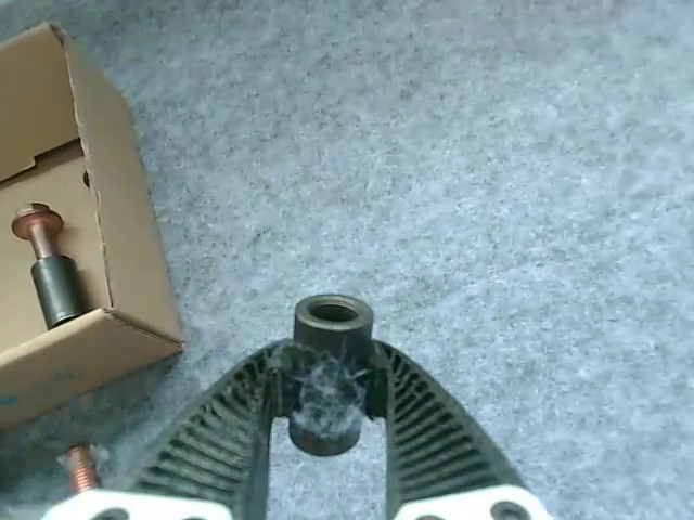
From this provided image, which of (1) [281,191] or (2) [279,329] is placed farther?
(1) [281,191]

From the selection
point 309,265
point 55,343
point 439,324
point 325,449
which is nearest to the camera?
point 325,449

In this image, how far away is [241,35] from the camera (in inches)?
10.72

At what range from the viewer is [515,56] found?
0.232 meters

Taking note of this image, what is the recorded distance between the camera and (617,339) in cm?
17.7

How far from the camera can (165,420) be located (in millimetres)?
197

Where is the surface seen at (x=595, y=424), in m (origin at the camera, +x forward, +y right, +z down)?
(0.168, 0.081, 0.056)

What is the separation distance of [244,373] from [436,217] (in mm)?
123

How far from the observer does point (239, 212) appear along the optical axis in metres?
0.228

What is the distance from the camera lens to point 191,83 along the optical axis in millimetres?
265

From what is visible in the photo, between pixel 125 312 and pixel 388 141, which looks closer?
pixel 125 312

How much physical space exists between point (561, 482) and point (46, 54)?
0.277m

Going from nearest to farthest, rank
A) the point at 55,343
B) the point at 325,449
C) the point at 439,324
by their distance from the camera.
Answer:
1. the point at 325,449
2. the point at 55,343
3. the point at 439,324

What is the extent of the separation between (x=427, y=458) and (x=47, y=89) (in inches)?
9.78

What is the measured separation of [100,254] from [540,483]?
210mm

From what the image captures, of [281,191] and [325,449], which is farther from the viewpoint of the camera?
[281,191]

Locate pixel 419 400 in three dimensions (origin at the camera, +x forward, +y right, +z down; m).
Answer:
(0.101, 0.012, 0.029)

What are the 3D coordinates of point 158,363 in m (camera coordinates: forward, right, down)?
(0.207, -0.085, 0.043)

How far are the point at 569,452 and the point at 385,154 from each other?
0.463ft

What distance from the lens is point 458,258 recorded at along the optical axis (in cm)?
19.9

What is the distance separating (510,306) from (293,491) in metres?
0.106

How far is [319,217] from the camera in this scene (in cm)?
21.9

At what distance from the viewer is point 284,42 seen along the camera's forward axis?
0.866ft
